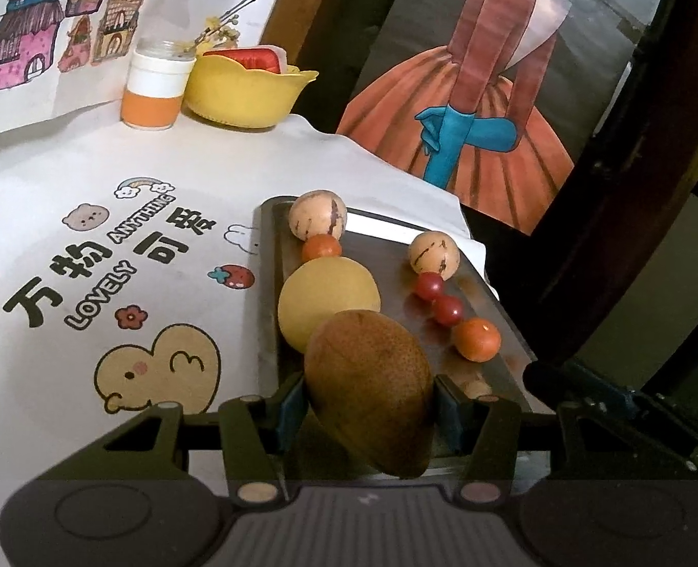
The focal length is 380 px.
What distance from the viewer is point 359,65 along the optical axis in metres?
0.763

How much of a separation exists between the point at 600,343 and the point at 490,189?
0.474 meters

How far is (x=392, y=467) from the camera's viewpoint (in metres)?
0.126

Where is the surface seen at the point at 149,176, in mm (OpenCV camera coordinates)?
(-185, -99, 307)

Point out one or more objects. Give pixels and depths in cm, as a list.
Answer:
- white printed tablecloth [59, 166]: 26.1 cm

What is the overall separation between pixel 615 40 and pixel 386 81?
2.045 feet

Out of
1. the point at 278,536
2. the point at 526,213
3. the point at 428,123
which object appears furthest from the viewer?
the point at 526,213

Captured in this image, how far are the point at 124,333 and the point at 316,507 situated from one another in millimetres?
163

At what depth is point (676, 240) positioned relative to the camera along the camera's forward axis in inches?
22.56

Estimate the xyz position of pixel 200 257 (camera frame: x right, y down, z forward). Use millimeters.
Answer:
(-102, -18, 247)

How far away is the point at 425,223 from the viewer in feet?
1.454

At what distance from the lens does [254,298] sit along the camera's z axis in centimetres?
23.6

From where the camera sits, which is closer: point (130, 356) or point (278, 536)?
point (278, 536)

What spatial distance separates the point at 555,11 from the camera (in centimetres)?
62.9

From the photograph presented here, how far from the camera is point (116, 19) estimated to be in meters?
0.275

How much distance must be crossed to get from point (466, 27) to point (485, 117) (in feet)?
0.742

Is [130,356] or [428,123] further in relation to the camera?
[428,123]

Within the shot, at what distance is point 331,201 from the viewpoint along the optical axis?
296mm
